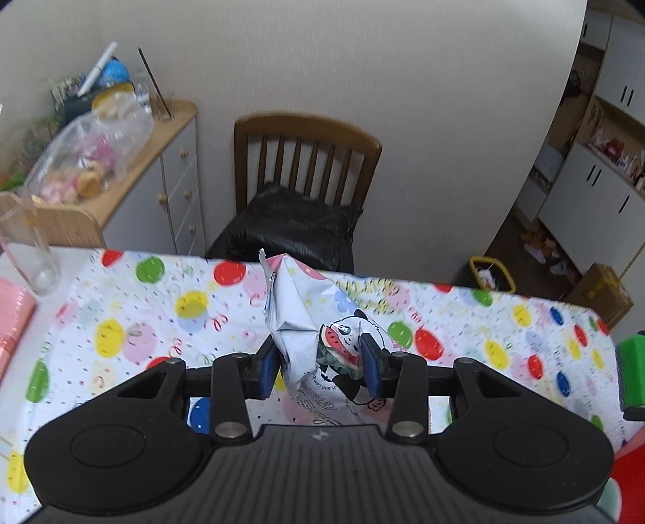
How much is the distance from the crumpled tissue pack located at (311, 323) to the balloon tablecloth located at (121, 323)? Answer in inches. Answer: 11.0
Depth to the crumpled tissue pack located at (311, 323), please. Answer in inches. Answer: 4.9
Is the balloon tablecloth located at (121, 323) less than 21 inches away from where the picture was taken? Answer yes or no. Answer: Yes
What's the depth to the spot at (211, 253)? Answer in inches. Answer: 31.9
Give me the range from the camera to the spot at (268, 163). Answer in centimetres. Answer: 90.0
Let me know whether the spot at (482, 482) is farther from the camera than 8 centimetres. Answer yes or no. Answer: No
